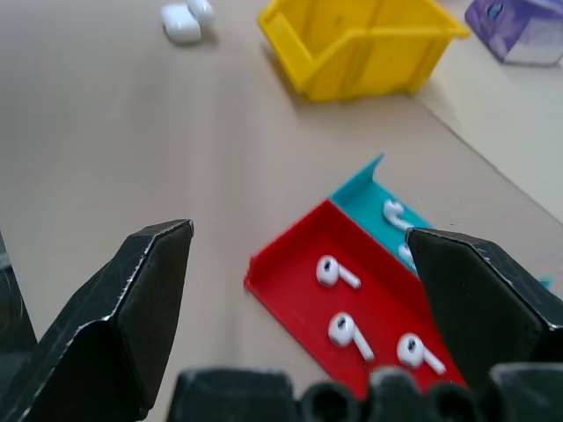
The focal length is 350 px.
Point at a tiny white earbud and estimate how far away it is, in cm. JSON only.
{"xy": [343, 330], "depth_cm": 20.4}
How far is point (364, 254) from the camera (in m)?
0.234
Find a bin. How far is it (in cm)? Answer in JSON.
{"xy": [340, 48], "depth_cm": 29.2}
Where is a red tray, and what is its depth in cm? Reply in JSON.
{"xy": [388, 308], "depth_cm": 22.7}
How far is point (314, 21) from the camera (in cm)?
37.8
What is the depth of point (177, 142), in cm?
28.1
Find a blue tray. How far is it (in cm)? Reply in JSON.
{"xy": [361, 198], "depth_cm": 28.1}
